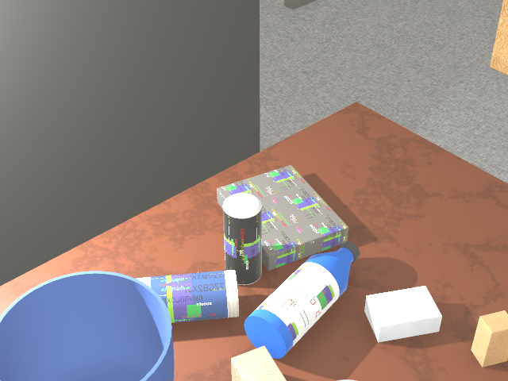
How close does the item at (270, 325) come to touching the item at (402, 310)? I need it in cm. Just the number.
3.0
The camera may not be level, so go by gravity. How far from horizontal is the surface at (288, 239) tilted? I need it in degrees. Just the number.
0
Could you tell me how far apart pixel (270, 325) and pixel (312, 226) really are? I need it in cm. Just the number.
23.5
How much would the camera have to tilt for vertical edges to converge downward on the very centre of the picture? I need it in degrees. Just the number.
51
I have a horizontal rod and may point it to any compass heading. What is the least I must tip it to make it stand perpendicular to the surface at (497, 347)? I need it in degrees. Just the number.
0
